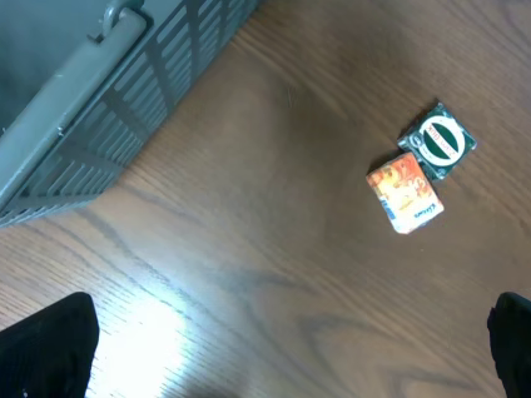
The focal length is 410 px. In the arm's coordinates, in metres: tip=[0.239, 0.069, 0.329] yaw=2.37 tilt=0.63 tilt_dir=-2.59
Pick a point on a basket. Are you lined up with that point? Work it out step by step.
Basket: pixel (34, 115)
Where the gripper would land, going straight down: (231, 252)
Offset right in the picture ~ -0.091 m
Offset up in the picture ~ 0.066 m
Picture right, in the arm's axes = (cos(yaw), sin(yaw)) = (cos(2.37), sin(2.37)) = (-0.717, 0.697)
Picture up, in the arm's axes = (-sin(yaw), cos(yaw)) = (-0.697, -0.717)
Move = offset right * picture right + offset up * picture up = -0.091 * (-0.717, 0.697) + 0.066 * (-0.697, -0.717) = (0.019, -0.111) m
Goal = tip + move = (0.239, 0.069) + (0.019, -0.111) = (0.258, -0.042) m
Length of the move = sqrt(0.019**2 + (-0.111)**2) = 0.113 m
Lined up (within 0.02 m)? 0.113 >= 0.02, so no
